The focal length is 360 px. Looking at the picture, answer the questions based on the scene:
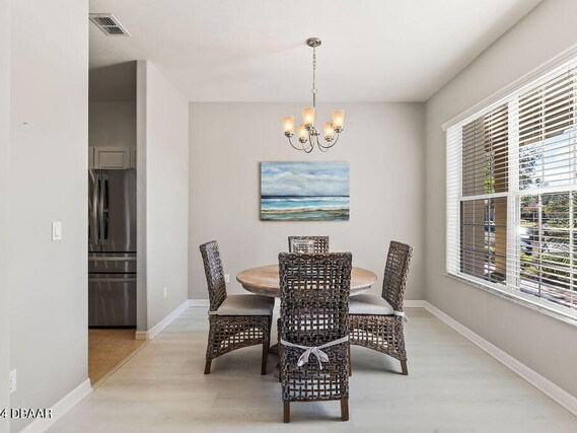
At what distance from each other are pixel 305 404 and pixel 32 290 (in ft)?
5.68

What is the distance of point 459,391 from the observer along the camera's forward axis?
2.41 m

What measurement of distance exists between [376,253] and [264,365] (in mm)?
2495

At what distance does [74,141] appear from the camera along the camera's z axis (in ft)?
7.69

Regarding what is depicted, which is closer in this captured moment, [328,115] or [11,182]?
[11,182]

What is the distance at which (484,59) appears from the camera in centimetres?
322

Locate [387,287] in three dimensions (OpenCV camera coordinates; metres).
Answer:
(0.85, 0.61, 3.06)

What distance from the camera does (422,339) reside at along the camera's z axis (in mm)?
3444

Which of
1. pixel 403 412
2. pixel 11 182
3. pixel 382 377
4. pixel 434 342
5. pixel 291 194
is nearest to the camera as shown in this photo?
pixel 11 182

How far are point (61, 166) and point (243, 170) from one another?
2.71 m

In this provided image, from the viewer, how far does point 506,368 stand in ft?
9.06

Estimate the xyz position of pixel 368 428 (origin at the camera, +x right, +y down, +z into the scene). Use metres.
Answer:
(0.45, 1.20, 2.01)

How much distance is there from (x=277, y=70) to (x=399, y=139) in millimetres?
1960

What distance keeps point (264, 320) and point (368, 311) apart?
2.62ft

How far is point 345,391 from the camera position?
82.2 inches

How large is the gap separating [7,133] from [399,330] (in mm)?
2586

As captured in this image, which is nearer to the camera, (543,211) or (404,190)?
(543,211)

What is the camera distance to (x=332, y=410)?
2.20 metres

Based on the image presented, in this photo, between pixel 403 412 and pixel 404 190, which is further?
pixel 404 190

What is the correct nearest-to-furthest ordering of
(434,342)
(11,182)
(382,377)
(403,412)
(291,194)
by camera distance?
1. (11,182)
2. (403,412)
3. (382,377)
4. (434,342)
5. (291,194)

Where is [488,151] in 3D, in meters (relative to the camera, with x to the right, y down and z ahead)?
(1.83, -0.60, 3.25)

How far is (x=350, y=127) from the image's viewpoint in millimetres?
4747

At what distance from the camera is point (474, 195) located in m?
3.53
